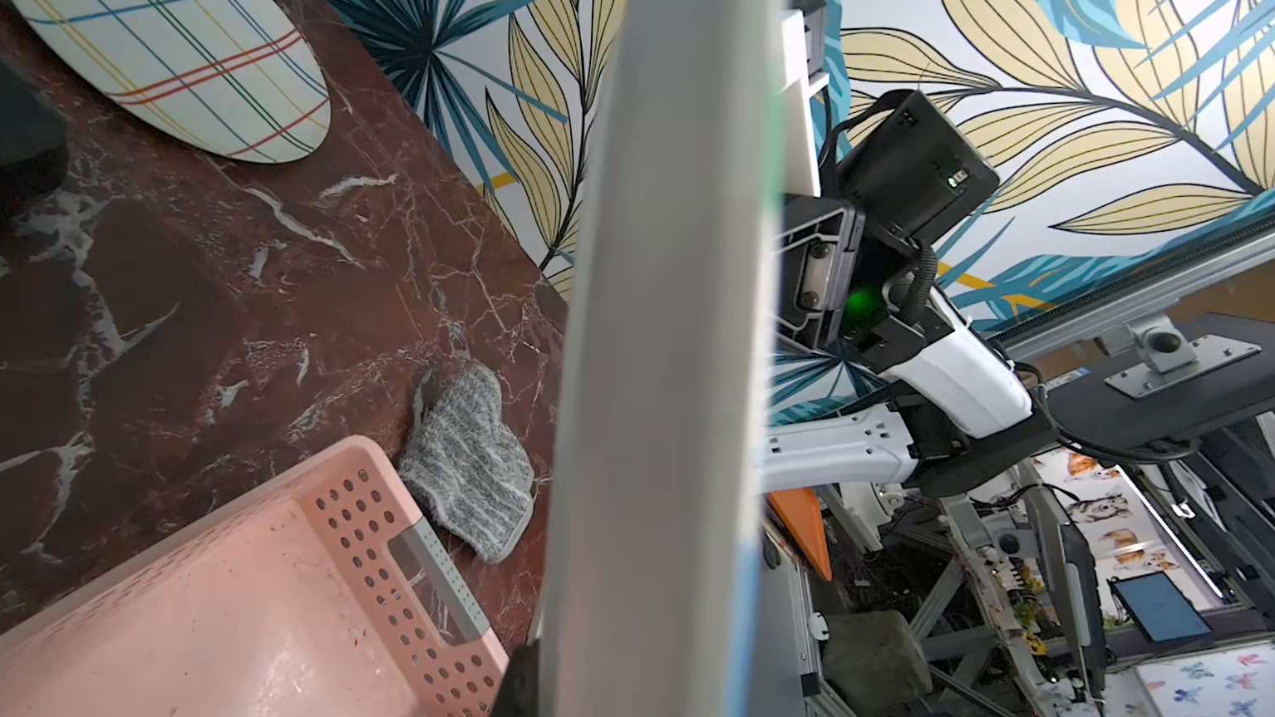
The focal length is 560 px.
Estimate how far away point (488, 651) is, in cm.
35.6
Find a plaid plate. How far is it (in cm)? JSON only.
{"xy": [155, 16], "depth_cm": 46.9}
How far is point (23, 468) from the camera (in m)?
0.286
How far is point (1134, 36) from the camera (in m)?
0.563
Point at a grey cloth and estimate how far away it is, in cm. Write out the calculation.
Position in the image: (468, 459)
Opposite edges: (429, 370), (499, 562)
Size in pixels = sqrt((499 - 429)^2 + (562 - 370)^2) = 204 px
Physical size: about 18.2 cm
Distance = focal length * physical size / size in pixels = 560 * 18.2 / 204 = 50.0 cm
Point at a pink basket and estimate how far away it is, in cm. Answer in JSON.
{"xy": [109, 675], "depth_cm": 27.4}
